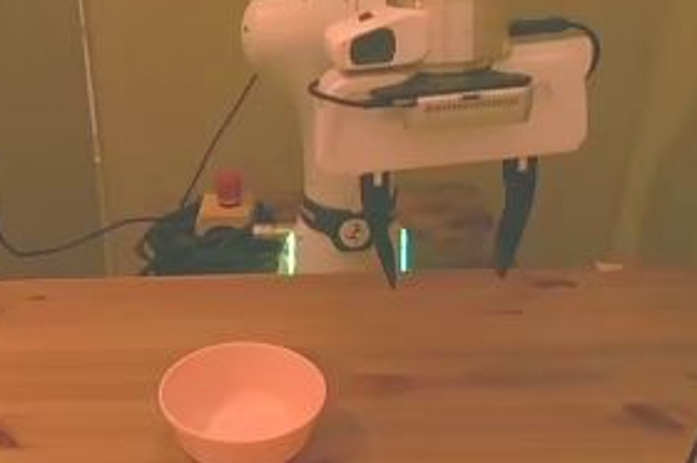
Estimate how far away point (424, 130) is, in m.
0.710
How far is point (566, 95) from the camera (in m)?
0.697
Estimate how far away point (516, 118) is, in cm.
70.5
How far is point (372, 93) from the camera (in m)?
0.696
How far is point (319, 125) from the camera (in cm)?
70.7
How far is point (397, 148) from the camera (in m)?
0.716
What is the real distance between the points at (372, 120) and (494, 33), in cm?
10.0
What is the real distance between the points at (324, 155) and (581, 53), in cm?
19.3
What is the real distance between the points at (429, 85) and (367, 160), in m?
0.068
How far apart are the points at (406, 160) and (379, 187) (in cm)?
3.0
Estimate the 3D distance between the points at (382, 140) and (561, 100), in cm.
12.8
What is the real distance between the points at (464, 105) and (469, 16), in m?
0.073
